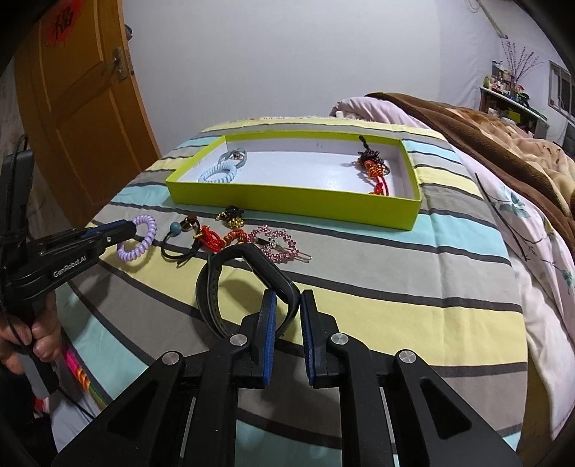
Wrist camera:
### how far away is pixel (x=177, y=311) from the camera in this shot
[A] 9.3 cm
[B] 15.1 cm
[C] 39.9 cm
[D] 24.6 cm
B

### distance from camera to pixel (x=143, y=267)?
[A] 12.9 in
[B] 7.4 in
B

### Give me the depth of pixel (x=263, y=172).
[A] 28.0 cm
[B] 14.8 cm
A

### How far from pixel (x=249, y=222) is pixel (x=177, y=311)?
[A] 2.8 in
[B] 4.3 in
B

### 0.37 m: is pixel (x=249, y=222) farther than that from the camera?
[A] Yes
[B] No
B

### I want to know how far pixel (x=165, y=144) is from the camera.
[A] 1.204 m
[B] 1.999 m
A

